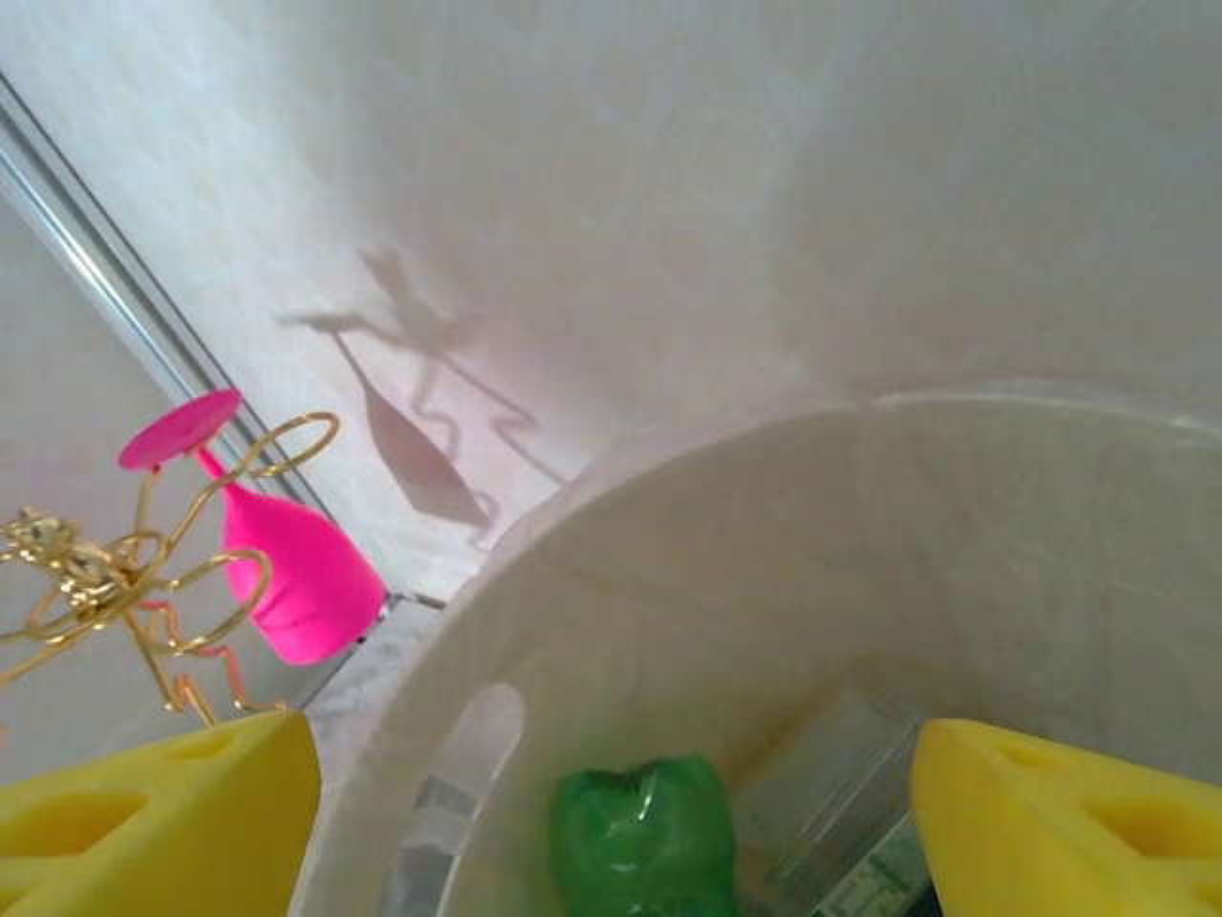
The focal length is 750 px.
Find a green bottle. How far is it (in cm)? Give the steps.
Pixel: (642, 839)
Opposite edges: (551, 845), (732, 834)
Span in the image = √((732 − 551)² + (845 − 834)²) = 181 px
Actual span ≈ 6.0 cm
Depth = focal length × actual span ÷ span in the image = 750 × 6.0 ÷ 181 = 24.9 cm
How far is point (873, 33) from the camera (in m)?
0.211
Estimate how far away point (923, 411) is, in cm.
23.4
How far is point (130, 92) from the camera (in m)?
0.425
